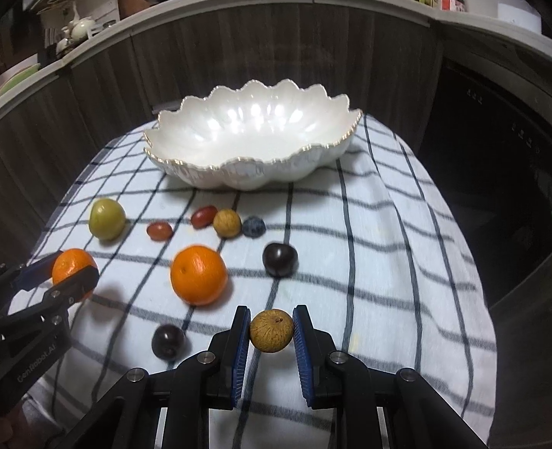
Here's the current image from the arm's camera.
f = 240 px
The range from the camera to the point at column 281, row 152 is 0.312 m.
The point at column 217, row 318 sits 0.169 m from the camera.
Looking through the camera, the point at column 425, row 87 is about 0.572 m away.
The distance from the camera to the point at column 445, row 231 is 0.197 m.
